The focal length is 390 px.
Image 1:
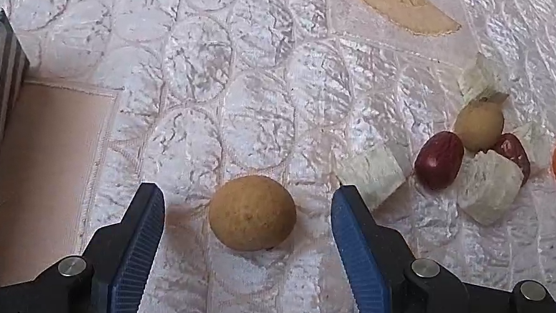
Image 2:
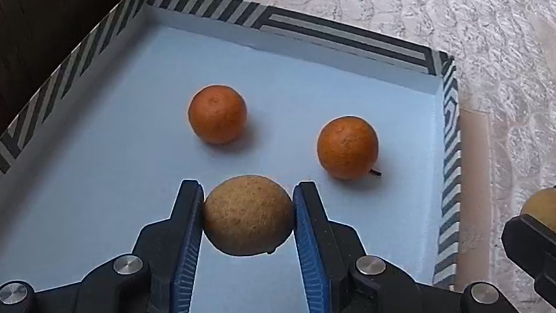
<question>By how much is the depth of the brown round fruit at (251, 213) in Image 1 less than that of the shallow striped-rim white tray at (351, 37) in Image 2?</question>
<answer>4.8 inches</answer>
